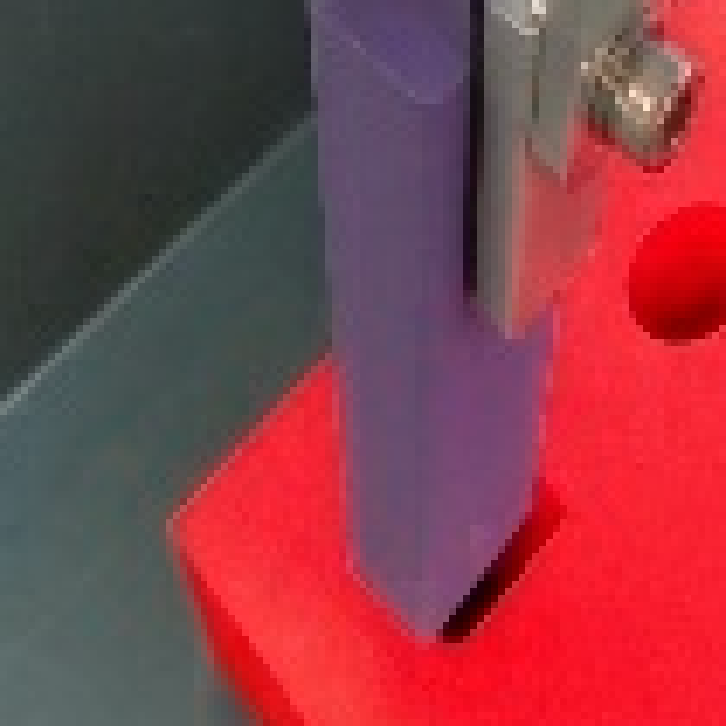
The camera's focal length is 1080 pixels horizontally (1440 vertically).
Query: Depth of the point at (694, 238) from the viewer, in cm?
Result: Somewhere near 27 cm.
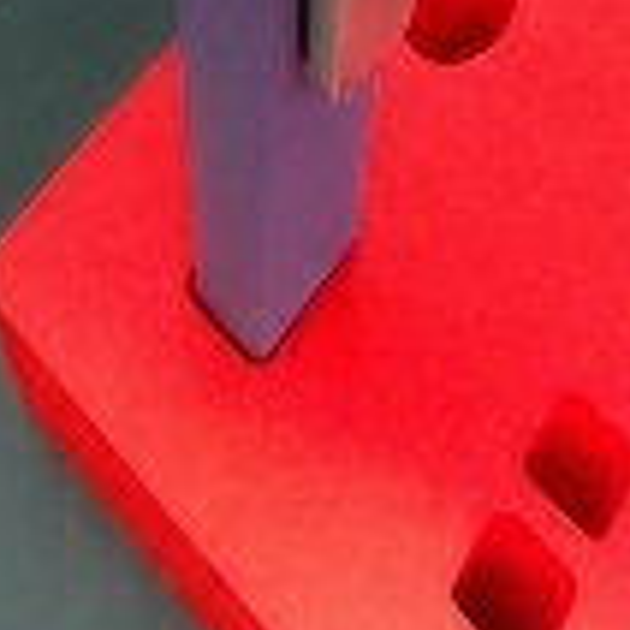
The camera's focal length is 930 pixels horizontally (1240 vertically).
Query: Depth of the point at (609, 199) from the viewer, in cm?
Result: Somewhere near 21 cm.
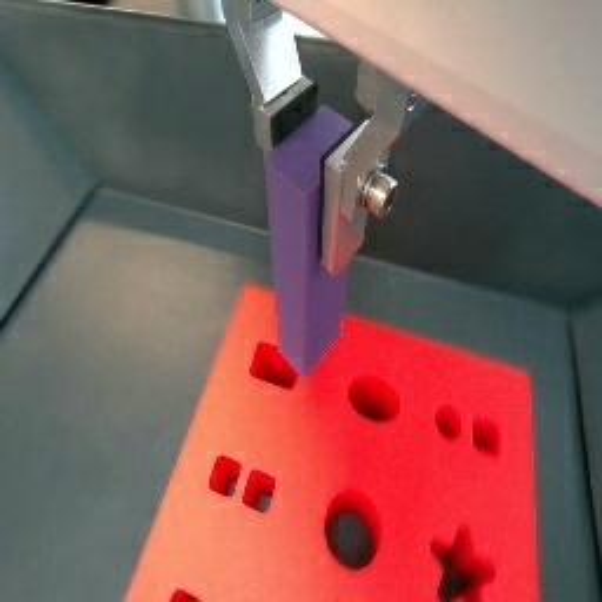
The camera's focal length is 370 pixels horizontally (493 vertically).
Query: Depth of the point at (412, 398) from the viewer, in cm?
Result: Somewhere near 26 cm.
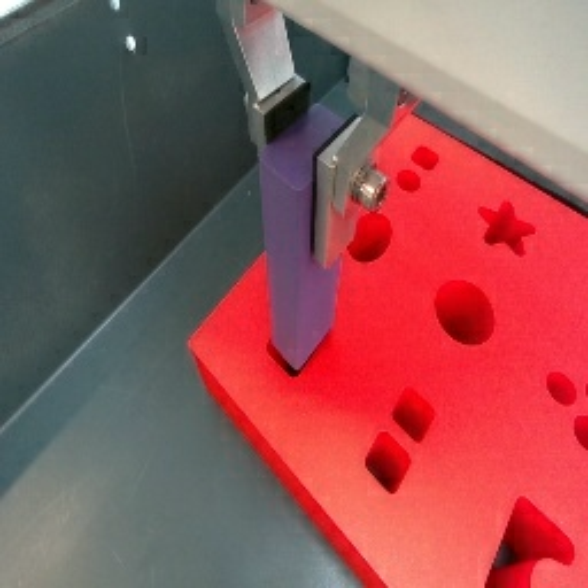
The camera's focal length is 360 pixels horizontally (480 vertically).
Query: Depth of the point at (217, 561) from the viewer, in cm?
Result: Somewhere near 21 cm.
